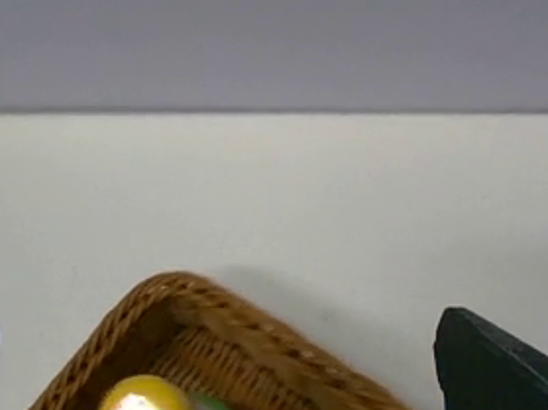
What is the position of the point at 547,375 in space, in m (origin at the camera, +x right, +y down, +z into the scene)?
(0.037, 0.023, 0.106)

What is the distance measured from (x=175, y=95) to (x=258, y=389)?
21.3 cm

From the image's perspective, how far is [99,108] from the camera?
566 mm

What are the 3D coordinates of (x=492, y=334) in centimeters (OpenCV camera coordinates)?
(3.5, 2.1, 12.5)

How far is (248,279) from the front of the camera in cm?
49.3

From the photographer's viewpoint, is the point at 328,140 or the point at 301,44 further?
the point at 328,140

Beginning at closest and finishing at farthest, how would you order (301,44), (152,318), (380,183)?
1. (152,318)
2. (301,44)
3. (380,183)

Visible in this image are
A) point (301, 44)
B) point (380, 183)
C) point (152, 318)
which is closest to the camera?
point (152, 318)

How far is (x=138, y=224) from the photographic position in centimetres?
52.4

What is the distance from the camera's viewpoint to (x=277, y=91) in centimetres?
52.4

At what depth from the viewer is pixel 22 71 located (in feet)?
1.761

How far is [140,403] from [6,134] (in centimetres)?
36.8

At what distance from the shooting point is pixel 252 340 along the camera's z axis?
1.401 ft

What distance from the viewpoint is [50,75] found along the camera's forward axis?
0.538 metres

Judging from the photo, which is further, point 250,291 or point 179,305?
point 250,291

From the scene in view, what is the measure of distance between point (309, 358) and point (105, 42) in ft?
0.797

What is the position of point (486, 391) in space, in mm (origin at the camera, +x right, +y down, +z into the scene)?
(33, 29, 120)

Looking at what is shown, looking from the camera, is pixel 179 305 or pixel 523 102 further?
pixel 523 102

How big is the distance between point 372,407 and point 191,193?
0.205 metres

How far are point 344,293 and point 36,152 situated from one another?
253mm

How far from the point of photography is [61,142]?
0.564 metres

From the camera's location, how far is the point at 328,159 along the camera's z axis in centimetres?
52.3

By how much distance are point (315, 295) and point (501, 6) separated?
0.654ft
